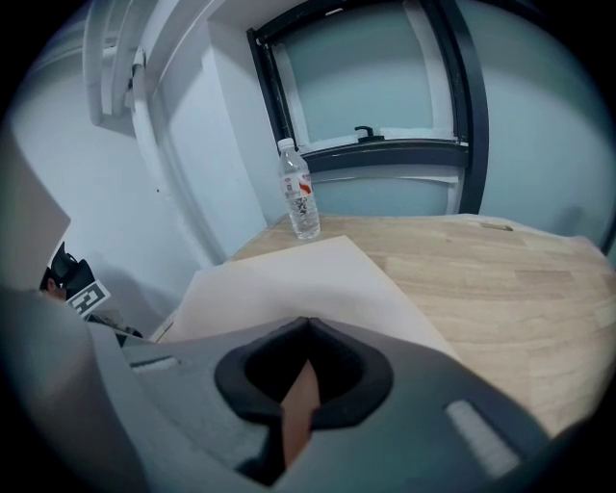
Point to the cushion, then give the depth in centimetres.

I don't see a cushion.

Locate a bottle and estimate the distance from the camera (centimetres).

(299, 202), 30.2 centimeters

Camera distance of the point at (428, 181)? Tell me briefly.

Estimated at 53.9 centimeters.

